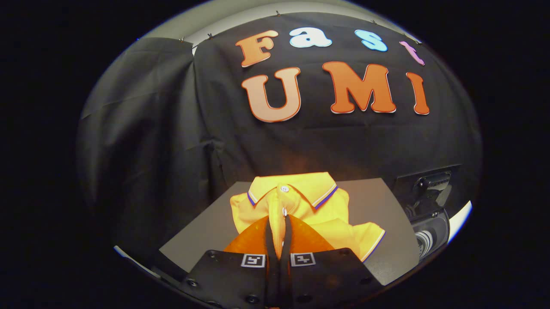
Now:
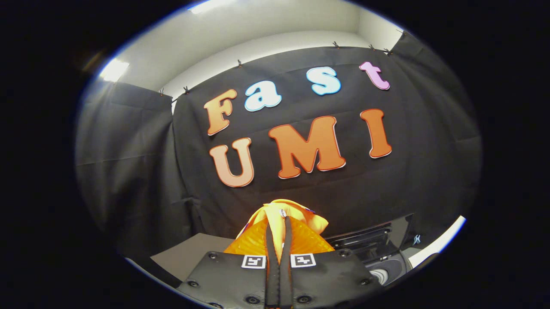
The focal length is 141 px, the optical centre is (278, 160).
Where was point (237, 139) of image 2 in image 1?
[282, 69]
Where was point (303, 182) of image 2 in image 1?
[354, 121]
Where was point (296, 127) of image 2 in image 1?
[351, 66]
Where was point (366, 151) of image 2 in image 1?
[411, 105]
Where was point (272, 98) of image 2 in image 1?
[321, 40]
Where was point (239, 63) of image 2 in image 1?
[278, 13]
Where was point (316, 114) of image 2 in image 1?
[369, 61]
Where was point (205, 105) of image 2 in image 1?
[238, 43]
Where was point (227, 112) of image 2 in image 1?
[268, 47]
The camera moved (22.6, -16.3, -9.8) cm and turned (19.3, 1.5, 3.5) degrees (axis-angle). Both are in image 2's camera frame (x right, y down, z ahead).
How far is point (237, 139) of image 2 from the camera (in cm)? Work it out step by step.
Same point in image 1: (282, 69)
Lens distortion: too large to triangulate
Depth by eye: about 84.0 cm
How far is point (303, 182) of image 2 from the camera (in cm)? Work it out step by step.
Same point in image 1: (354, 121)
Lens distortion: too large to triangulate
Depth by eye: about 75.0 cm
